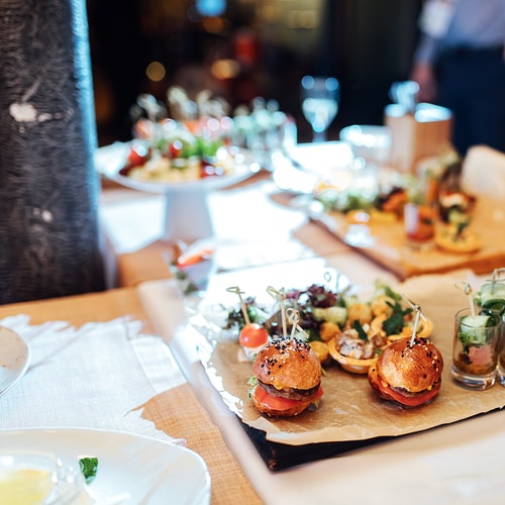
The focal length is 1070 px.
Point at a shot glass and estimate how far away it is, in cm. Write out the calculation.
Position in the image: (476, 348)
Opposite edges: (474, 389), (478, 313)
Span in pixels = sqrt((478 - 474)**2 + (389 - 313)**2) = 76 px
Physical span ~ 6.4 cm
Distance = focal length * physical span / span in pixels = 1070 * 6.4 / 76 = 90.1 cm
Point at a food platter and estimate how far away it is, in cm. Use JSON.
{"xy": [358, 398], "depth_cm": 88.7}
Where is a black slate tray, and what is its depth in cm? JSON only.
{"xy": [333, 448], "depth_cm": 82.8}
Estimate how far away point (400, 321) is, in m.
0.972
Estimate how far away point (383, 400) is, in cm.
88.4
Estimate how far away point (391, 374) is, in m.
0.859
